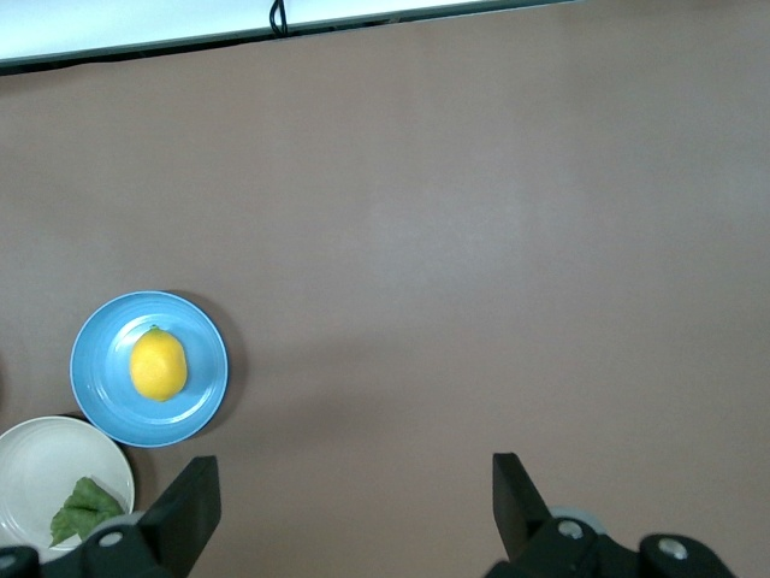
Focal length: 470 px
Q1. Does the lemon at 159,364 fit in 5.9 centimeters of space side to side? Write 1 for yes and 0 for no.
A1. 0

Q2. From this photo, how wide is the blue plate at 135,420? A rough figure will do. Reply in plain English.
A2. Best guess: 20 centimeters.

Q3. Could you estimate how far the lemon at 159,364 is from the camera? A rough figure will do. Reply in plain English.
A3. 55 centimeters.

